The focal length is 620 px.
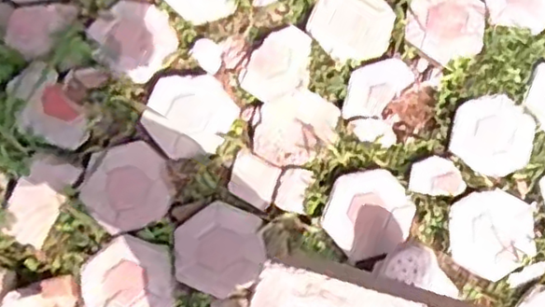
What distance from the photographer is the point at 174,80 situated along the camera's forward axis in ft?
5.234

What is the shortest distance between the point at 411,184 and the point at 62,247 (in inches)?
31.25

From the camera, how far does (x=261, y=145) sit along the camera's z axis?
1.528 meters

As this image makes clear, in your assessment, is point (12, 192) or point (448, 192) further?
point (12, 192)

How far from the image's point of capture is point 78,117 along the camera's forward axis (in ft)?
5.186

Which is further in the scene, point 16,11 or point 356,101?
point 16,11

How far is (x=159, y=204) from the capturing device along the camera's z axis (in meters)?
1.519

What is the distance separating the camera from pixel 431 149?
144.6 centimetres

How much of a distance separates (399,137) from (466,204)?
229mm

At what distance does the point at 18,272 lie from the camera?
1.533 m

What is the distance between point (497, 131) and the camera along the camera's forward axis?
141.8cm

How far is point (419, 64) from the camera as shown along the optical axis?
1.507 m

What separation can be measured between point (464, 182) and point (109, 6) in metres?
0.972

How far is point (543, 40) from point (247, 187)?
804 mm

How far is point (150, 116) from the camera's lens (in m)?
1.572

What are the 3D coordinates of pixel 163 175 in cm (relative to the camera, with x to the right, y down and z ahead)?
(-23.6, 5.4, 152.7)

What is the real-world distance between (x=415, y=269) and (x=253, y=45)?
2.309ft

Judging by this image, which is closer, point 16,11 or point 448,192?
point 448,192

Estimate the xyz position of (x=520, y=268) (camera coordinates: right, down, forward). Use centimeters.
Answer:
(55.7, 26.0, 131.0)

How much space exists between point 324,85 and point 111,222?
0.577m

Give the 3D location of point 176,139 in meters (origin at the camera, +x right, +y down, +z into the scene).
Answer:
(-0.209, -0.031, 1.541)
